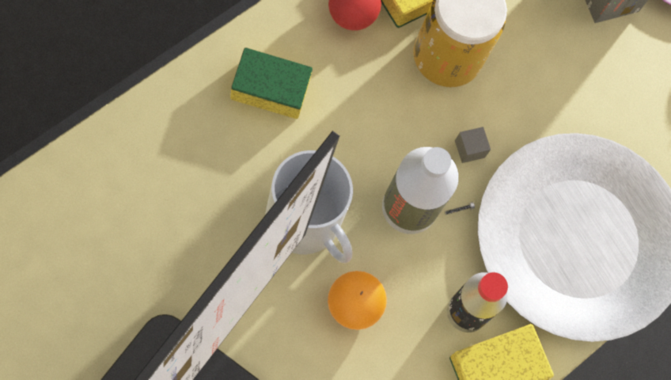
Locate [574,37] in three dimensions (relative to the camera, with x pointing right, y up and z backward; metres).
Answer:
(0.303, 0.193, -1.551)

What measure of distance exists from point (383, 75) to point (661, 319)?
1.064 meters

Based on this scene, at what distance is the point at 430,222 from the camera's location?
4.659 feet

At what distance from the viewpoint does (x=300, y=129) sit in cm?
146.8

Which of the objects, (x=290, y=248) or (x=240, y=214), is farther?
(x=240, y=214)

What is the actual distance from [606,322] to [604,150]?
212 millimetres

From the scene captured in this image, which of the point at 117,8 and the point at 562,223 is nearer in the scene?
the point at 562,223

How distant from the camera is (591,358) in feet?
7.486

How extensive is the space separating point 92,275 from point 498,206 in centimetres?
47.9

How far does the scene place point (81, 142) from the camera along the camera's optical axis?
4.694 ft

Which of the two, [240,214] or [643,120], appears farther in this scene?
[643,120]

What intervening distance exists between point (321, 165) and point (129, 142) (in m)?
0.451

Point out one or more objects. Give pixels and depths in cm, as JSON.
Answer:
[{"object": "cube", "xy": [472, 145], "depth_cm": 145.6}, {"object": "bottle", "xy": [478, 302], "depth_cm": 131.8}]

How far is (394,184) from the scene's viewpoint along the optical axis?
1365 millimetres

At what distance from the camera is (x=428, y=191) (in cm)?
132.2

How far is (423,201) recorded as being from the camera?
4.368 feet

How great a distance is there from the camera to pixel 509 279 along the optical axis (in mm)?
1425

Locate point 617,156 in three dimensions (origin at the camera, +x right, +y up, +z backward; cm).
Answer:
(34.3, 4.1, -148.7)
